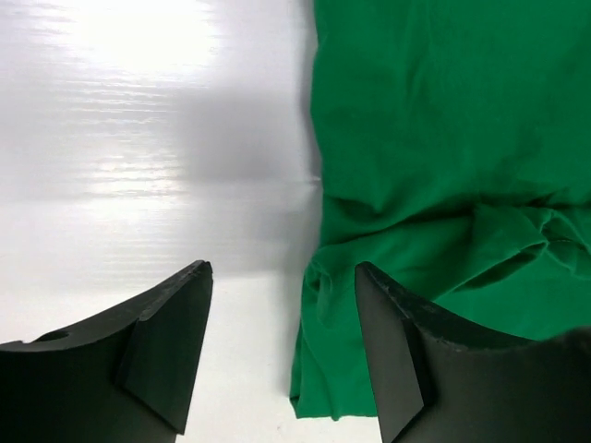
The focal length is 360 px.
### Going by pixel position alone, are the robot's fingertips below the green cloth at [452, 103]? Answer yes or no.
yes

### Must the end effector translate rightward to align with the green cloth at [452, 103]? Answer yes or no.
yes

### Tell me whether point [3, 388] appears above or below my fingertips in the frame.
below

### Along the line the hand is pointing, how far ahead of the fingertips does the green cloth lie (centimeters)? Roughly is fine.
6 cm

